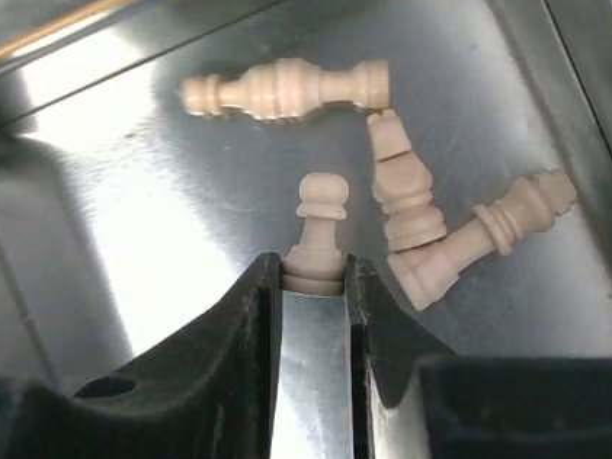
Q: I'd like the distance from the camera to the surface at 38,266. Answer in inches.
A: 7.8 in
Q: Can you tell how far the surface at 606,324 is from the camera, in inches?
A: 7.2 in
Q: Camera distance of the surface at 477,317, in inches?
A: 7.4 in
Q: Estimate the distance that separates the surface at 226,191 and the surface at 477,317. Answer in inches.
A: 3.3 in
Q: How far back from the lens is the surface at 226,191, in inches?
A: 7.6 in
